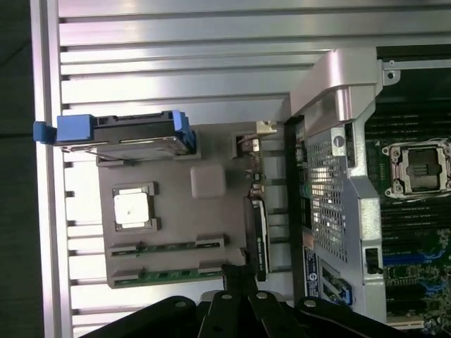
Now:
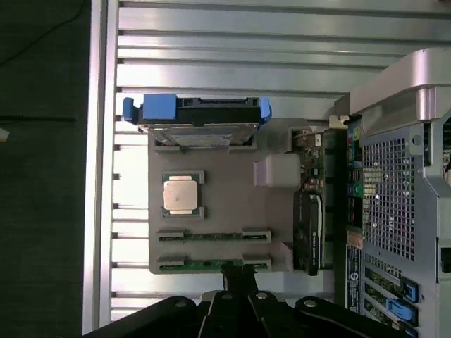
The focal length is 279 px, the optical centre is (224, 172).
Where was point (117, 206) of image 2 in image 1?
[73, 223]
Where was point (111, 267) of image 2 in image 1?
[70, 284]
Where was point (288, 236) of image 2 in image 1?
[242, 241]
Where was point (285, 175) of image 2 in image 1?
[209, 186]
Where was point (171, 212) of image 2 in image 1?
[124, 226]
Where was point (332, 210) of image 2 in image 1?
[287, 212]
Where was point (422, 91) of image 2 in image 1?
[339, 91]
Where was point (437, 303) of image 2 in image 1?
[365, 304]
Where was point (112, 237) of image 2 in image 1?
[69, 255]
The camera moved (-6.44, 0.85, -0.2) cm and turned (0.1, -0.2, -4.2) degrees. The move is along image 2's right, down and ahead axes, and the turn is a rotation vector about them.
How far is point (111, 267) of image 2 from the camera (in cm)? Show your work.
Same point in image 1: (70, 284)
Lens distortion: small
Without the rotation = (70, 284) rotated by (-0.1, 0.2, 4.2) degrees = (63, 273)
Disparity in x = 63 - 111 = -48 px
Pixels from centre = 63 - 224 = -161 px
Depth = (focal length * move right - pixels from centre * move ahead) / disparity = (279 * (-6.44) - (-161) * (-0.2)) / (-48) = (-1796.76 - 32.2) / (-48) = -1828.96 / (-48) = 38.1 cm
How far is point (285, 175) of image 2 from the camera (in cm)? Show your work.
Same point in image 1: (209, 186)
Lens distortion: small
Without the rotation = (209, 186) rotated by (-0.1, 0.2, 4.2) degrees = (209, 185)
Disparity in x = 209 - 285 = -76 px
Pixels from centre = 209 - 224 = -15 px
Depth = (focal length * move right - pixels from centre * move ahead) / disparity = (279 * (-6.44) - (-15) * (-0.2)) / (-76) = (-1796.76 - 3) / (-76) = -1799.76 / (-76) = 23.7 cm
